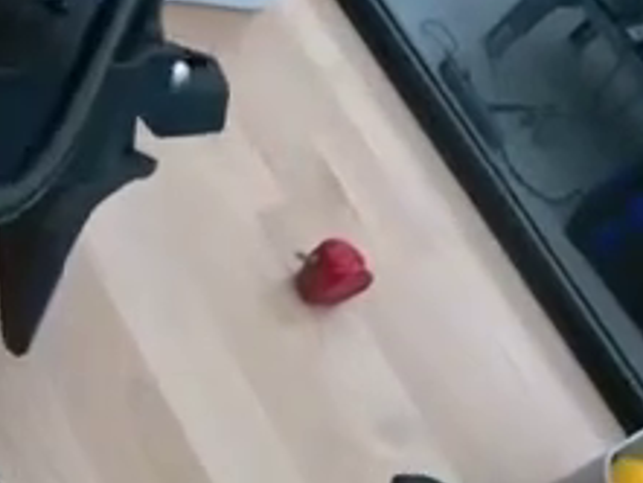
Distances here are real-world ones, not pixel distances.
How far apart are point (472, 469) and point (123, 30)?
12.86 inches

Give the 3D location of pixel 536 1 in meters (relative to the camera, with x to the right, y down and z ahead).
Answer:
(0.562, -0.646, 2.846)

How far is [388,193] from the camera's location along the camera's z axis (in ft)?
1.87

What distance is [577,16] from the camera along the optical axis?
312.8 centimetres

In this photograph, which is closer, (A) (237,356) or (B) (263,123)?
(A) (237,356)

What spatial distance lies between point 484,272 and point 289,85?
158mm

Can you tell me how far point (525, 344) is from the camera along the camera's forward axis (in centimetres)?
57.0

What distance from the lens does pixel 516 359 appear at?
0.56 meters

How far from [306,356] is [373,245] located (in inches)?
4.14

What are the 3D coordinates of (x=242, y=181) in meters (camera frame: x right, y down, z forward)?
(-0.042, -0.030, 0.492)

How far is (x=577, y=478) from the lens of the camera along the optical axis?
0.41 meters

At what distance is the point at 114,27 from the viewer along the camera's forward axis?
213 millimetres

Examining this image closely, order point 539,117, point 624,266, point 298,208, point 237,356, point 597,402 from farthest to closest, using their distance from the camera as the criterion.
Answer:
point 539,117, point 624,266, point 597,402, point 298,208, point 237,356

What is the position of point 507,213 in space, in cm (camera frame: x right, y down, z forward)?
(10.8, -1.5, 61.5)

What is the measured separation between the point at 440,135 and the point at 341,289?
198mm

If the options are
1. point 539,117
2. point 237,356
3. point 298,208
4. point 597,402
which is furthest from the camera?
point 539,117

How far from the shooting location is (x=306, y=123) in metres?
0.56

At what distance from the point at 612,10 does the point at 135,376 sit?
8.924 feet

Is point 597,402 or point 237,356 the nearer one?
point 237,356

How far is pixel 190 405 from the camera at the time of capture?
0.38m

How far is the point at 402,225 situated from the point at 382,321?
8.1 centimetres

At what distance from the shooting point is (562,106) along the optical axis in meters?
2.92
